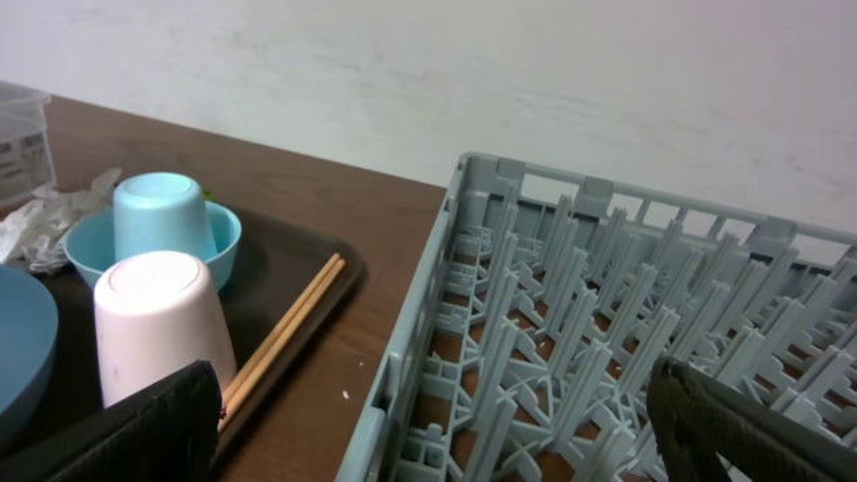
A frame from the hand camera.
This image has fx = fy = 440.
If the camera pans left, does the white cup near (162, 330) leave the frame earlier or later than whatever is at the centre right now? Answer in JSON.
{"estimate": "later"}

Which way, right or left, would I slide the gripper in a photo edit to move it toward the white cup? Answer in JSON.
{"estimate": "left"}

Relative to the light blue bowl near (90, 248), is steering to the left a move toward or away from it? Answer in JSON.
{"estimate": "toward"}

